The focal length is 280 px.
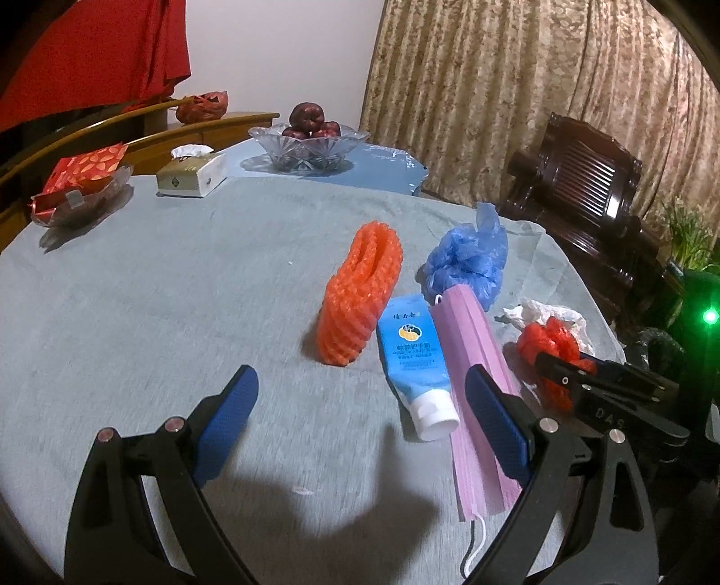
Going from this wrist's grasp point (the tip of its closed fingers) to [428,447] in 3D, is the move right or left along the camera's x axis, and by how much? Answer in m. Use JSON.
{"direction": "right", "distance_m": 0.042}

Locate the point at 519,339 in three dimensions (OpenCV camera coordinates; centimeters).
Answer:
(13.7, 3.9, 21.4)

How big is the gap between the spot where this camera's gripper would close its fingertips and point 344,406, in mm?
55

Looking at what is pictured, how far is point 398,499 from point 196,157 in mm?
535

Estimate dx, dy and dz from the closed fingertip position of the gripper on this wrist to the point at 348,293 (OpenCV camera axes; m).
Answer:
(-0.008, -0.036, 0.030)

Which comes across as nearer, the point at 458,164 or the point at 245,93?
the point at 245,93

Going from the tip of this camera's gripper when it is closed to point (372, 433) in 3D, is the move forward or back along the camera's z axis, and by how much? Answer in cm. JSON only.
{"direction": "forward", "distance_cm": 2.7}

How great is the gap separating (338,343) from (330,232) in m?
0.20

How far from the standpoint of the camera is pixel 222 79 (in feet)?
3.48

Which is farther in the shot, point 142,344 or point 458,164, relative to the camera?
point 458,164

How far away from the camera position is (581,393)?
12.0 cm

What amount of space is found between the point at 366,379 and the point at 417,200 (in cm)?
31.3

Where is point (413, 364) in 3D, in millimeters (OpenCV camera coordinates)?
(36, 49, 193)

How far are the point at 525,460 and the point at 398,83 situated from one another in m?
2.52

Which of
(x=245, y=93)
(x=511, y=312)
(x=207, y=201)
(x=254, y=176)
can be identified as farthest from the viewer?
(x=245, y=93)

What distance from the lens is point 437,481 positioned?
0.14 m

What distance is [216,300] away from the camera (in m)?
0.22

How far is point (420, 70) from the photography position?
5.315 feet

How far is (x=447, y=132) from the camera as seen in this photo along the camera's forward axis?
1805 mm

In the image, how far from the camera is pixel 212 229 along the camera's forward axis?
316 mm

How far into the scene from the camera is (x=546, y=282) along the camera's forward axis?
31.4cm

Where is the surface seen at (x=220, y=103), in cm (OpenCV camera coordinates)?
(-65.1, -87.6, 91.2)

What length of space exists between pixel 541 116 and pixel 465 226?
1879 millimetres

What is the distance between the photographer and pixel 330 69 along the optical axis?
158.5 centimetres

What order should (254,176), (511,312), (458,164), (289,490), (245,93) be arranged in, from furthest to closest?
(458,164) > (245,93) > (254,176) > (511,312) > (289,490)

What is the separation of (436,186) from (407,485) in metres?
2.27

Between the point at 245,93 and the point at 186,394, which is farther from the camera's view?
the point at 245,93
